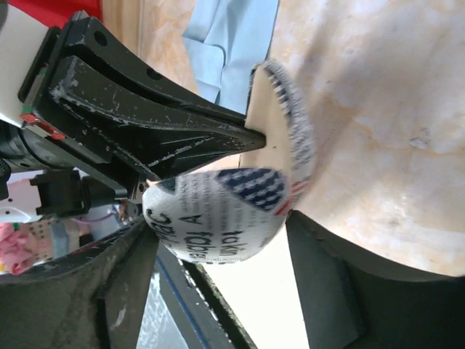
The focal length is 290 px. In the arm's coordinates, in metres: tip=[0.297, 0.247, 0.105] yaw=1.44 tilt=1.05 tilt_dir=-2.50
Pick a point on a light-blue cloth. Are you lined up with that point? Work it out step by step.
Light-blue cloth: pixel (227, 36)
Where the gripper would land if lowered straight down: (322, 189)
Error right in the picture: about -0.102 m
Error up in the picture: about 0.122 m
Picture right, in the arm's axes = (cos(yaw), sin(yaw)) = (cos(1.44), sin(1.44)) = (0.130, 0.991)
Picture up, in the arm's axes = (-sin(yaw), cos(yaw)) = (-0.991, 0.130)
Move = error right * picture right + error up * picture up = -0.102 * (0.130, 0.991) + 0.122 * (-0.991, 0.130) = (-0.134, -0.085) m
Goal = tip + move = (0.297, 0.247) + (-0.134, -0.085) = (0.163, 0.162) m
Distance to move = sqrt((-0.134)^2 + (-0.085)^2) = 0.159 m
Lined up (within 0.02 m)? 0.159 >= 0.02, so no
